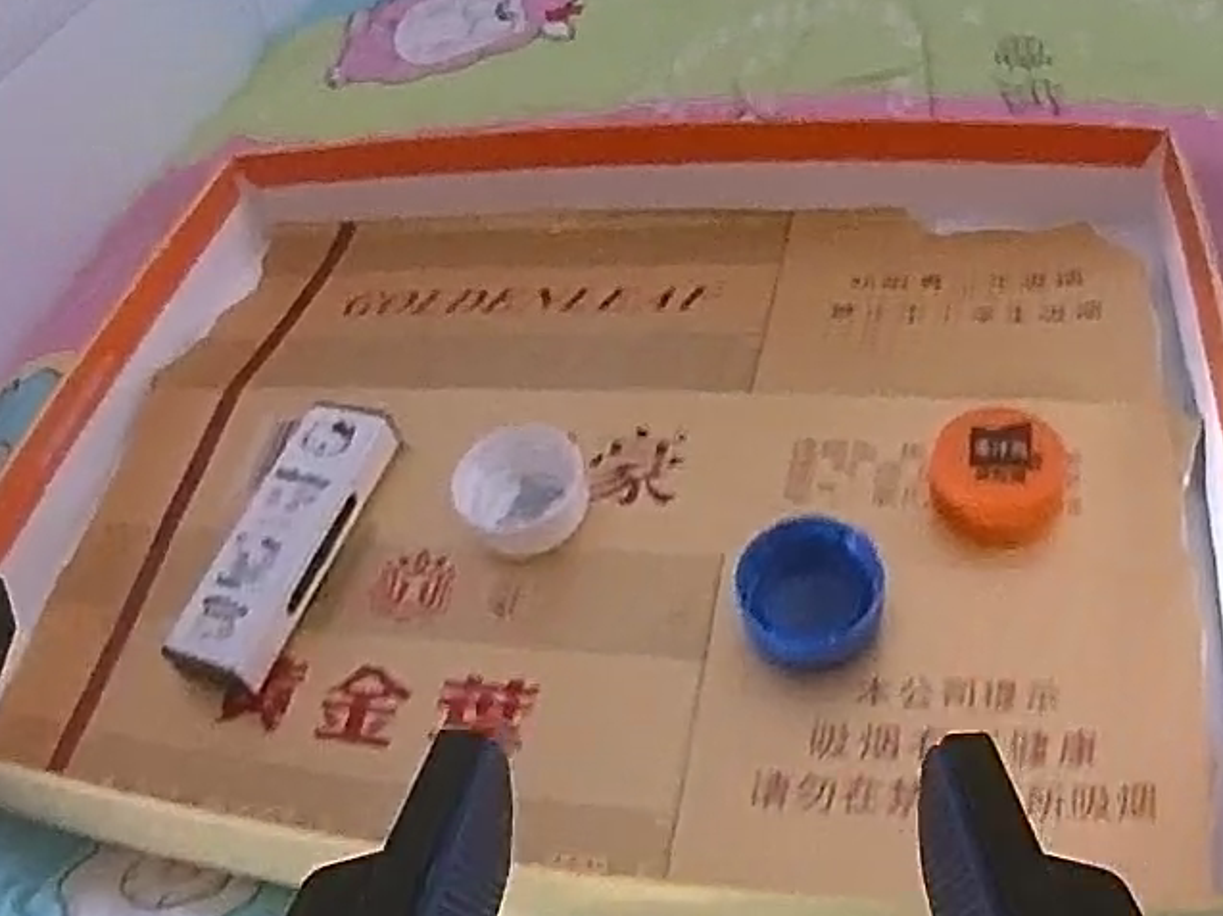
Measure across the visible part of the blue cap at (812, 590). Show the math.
Physical span: about 3.1 cm
Opposite edges: (741, 615), (881, 568)
Span in pixels = sqrt((881 - 741)^2 + (615 - 568)^2) = 148 px
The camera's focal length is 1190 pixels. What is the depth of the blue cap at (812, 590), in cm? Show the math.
Depth = focal length * physical span / span in pixels = 1190 * 3.1 / 148 = 24.9 cm
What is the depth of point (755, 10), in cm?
46.8
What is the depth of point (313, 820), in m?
0.227
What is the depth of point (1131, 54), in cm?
41.5
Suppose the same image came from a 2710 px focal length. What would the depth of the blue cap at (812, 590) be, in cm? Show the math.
Depth = focal length * physical span / span in pixels = 2710 * 3.1 / 148 = 56.8 cm
